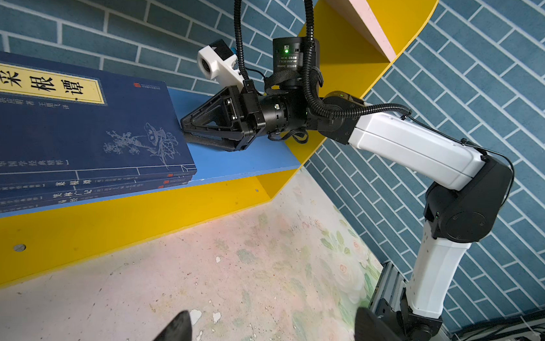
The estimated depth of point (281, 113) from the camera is 0.32 meters.
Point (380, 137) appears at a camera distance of 0.31 meters.
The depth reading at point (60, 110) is 0.22 meters.
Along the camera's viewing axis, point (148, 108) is 0.28 meters out.
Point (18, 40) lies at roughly 0.37 meters from the camera.
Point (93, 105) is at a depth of 0.24 meters.
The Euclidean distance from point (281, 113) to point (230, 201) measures 0.26 meters.
